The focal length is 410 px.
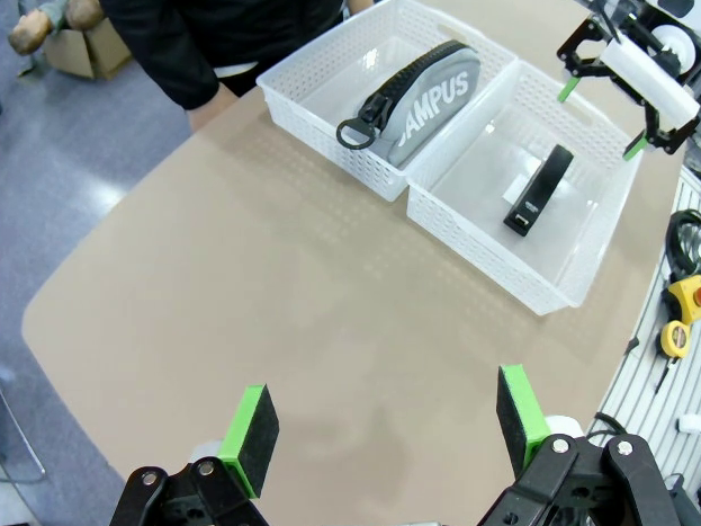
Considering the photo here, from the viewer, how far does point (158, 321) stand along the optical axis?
0.402 m

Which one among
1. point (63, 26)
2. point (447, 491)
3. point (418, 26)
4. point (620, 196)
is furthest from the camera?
point (63, 26)

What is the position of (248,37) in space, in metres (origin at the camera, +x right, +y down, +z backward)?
(-0.166, -0.364, -0.578)

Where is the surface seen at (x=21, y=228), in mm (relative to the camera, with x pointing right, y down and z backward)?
(-1478, -165, -1412)

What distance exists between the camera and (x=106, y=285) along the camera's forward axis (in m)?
0.414

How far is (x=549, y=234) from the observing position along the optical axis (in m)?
0.464

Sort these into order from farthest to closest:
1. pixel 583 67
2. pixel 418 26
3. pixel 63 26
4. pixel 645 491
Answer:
pixel 63 26 > pixel 418 26 > pixel 583 67 > pixel 645 491

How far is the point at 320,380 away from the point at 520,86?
47.4 cm

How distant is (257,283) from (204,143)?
210mm

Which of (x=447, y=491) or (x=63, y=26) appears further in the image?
(x=63, y=26)

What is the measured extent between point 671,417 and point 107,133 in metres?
2.199

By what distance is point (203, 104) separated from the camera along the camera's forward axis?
1.866ft

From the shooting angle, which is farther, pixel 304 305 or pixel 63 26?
pixel 63 26

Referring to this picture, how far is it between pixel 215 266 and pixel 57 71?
2430 millimetres

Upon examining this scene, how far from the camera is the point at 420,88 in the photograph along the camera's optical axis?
44.0 centimetres

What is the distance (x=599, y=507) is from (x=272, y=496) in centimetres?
33.9

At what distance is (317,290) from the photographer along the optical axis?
0.425 metres

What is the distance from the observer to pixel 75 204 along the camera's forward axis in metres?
1.466

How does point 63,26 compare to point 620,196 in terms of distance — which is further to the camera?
point 63,26

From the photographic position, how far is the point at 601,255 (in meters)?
0.372

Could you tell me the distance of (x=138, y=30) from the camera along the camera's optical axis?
43.8 cm

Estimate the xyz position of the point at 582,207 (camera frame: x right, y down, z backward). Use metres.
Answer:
(0.309, -0.075, -0.483)

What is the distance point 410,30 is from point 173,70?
0.361m
